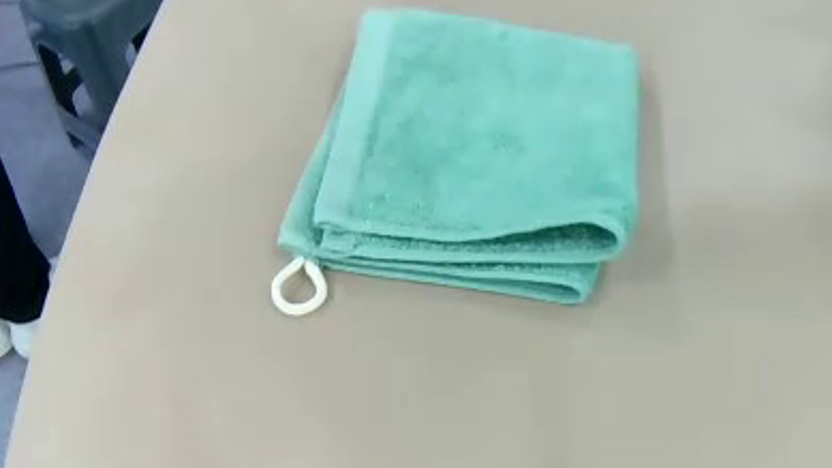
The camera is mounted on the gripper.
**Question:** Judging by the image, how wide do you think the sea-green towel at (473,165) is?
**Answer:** Probably around 17.9 cm.

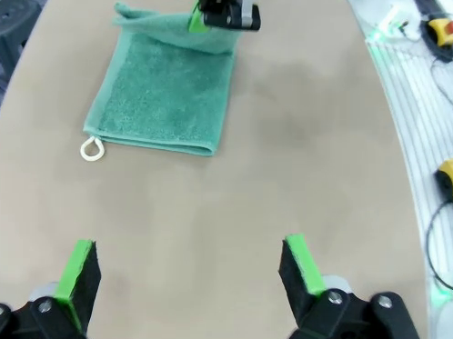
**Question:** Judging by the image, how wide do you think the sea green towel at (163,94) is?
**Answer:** Probably around 17.5 cm.

